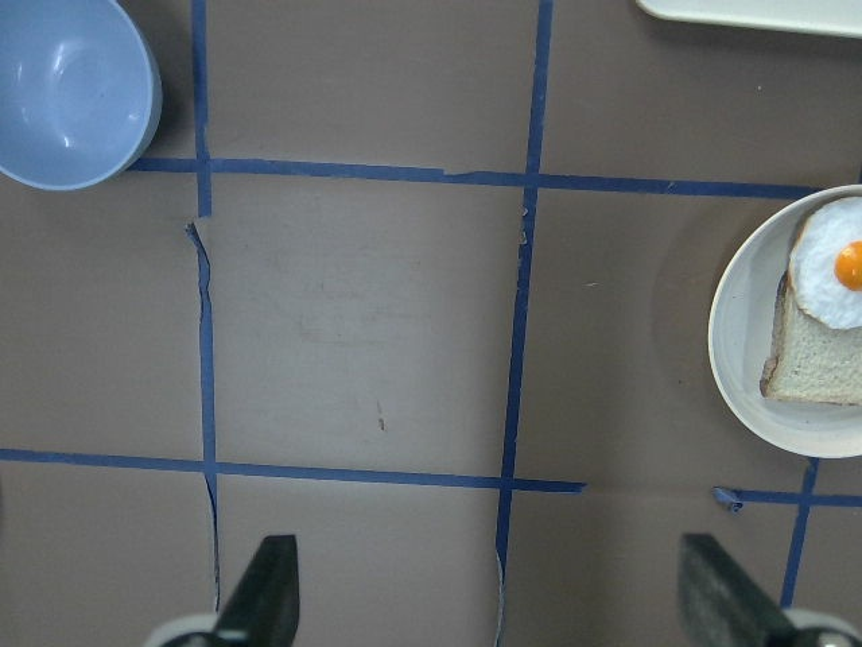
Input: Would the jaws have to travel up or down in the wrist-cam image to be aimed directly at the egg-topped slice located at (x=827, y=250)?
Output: up
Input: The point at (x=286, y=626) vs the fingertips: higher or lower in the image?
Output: lower
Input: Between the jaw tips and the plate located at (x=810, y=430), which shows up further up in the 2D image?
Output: the plate located at (x=810, y=430)
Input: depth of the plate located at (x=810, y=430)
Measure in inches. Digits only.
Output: 19.0
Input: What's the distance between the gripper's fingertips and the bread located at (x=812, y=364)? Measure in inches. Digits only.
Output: 15.8
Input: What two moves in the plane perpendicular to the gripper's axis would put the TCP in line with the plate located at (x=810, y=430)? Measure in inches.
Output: right by 10.9 and down by 2.3
